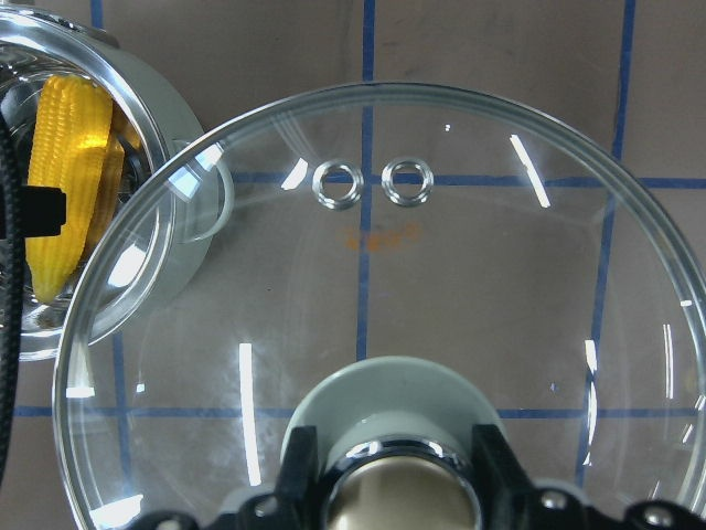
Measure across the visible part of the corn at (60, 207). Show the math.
Physical span ≈ 18.2 cm
Edges: (46, 302), (80, 77)
Apparent span = sqrt((80 - 46)^2 + (302 - 77)^2) = 228 px
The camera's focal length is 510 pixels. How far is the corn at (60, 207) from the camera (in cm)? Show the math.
Distance = focal length * physical span / apparent span = 510 * 18.2 / 228 = 40.7 cm
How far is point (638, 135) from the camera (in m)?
0.479
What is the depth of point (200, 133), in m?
0.416
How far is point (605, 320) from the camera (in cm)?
49.4
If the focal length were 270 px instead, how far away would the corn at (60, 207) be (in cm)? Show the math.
Distance = focal length * physical span / apparent span = 270 * 18.2 / 228 = 21.6 cm
